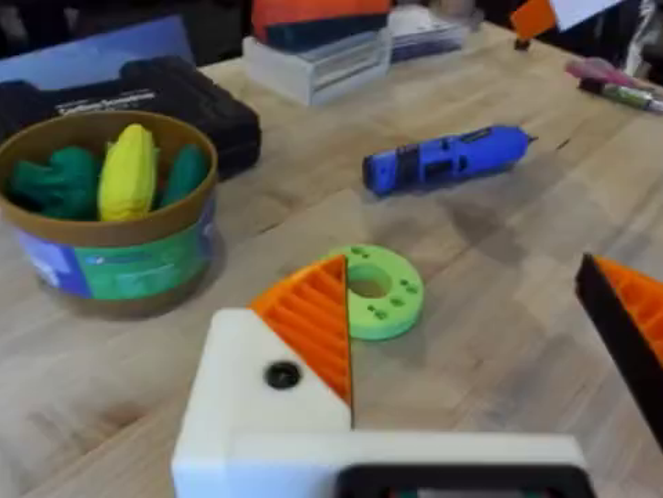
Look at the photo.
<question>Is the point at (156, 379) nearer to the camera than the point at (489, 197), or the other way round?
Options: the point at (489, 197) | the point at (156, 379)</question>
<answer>the point at (156, 379)</answer>
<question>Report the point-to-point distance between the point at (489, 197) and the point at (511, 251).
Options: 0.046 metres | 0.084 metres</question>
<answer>0.084 metres</answer>
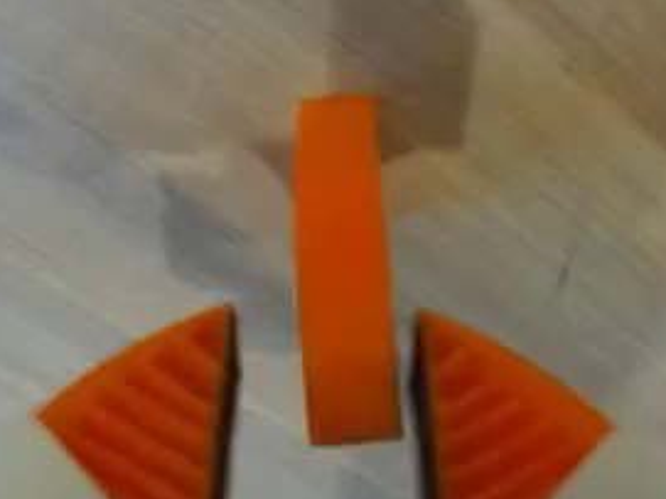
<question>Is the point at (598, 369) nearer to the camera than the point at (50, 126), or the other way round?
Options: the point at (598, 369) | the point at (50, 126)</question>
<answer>the point at (50, 126)</answer>
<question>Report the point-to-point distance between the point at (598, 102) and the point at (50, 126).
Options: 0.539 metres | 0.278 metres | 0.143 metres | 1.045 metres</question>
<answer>0.143 metres</answer>
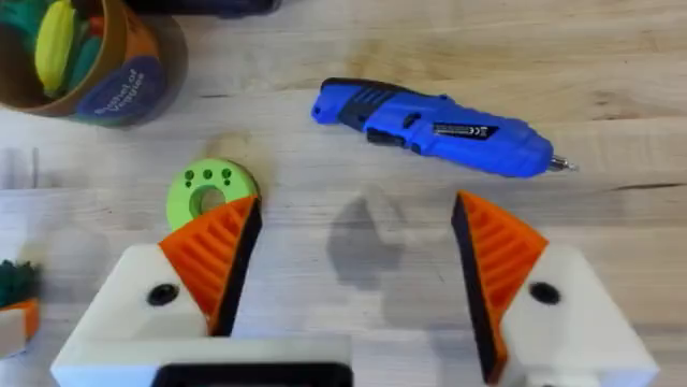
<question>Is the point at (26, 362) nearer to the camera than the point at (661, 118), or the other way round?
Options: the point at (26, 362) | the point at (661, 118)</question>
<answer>the point at (661, 118)</answer>
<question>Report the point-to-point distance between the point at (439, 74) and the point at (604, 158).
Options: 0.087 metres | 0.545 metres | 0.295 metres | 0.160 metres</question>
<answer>0.160 metres</answer>
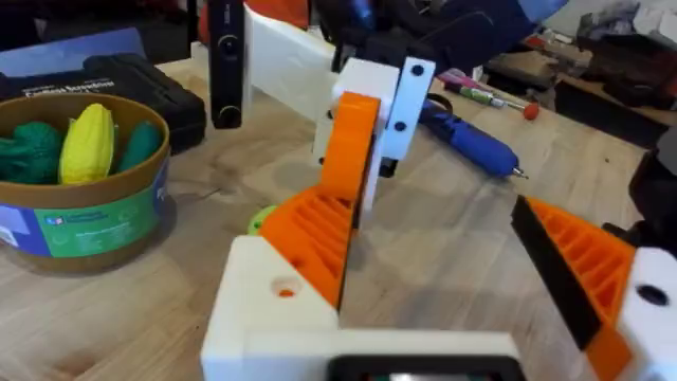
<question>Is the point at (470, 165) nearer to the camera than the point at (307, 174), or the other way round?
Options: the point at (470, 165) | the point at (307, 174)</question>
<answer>the point at (307, 174)</answer>
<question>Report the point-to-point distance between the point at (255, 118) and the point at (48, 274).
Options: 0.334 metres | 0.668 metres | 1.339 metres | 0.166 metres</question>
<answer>0.334 metres</answer>
